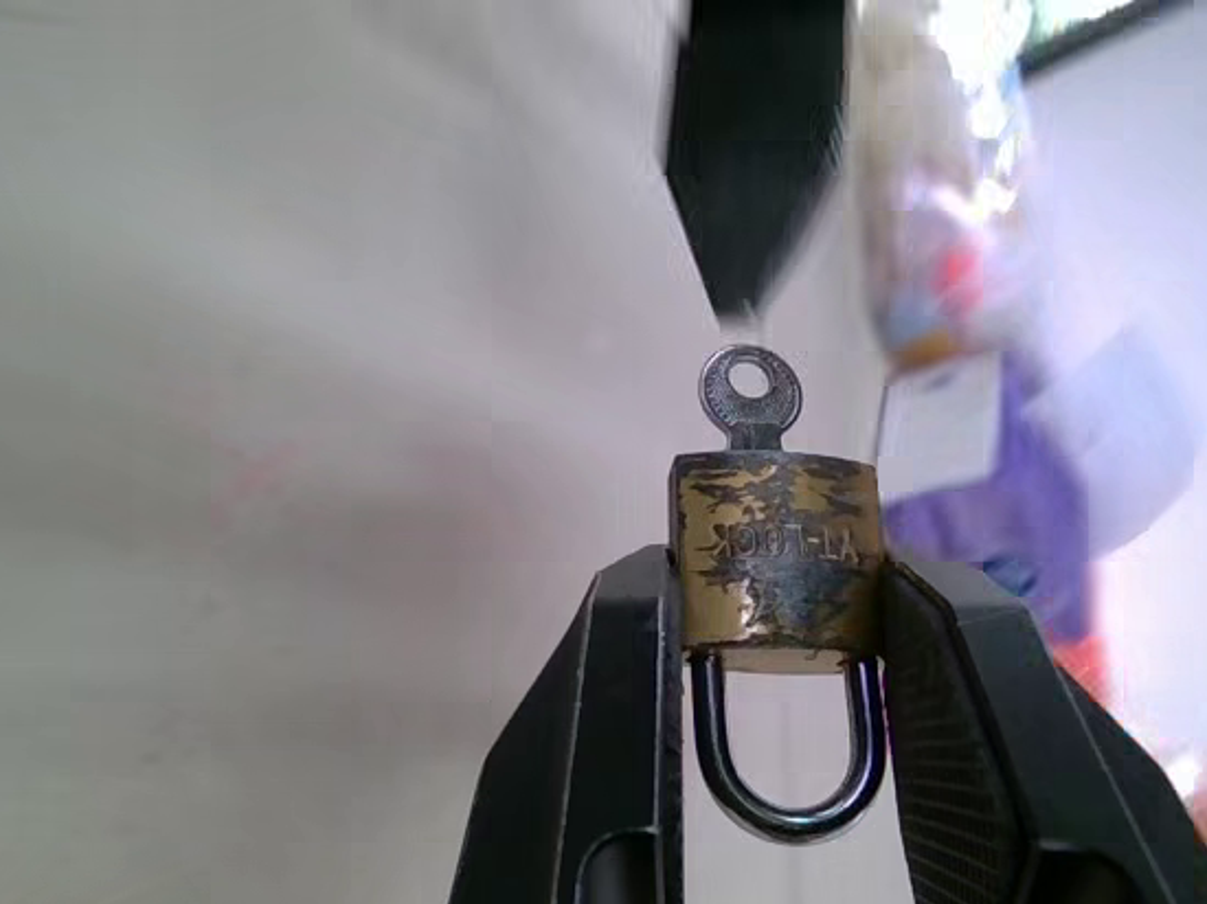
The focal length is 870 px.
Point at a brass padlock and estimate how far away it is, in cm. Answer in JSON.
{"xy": [775, 532], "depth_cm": 9.4}
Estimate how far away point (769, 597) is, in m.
0.09
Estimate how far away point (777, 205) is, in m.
0.12
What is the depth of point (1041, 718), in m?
0.06
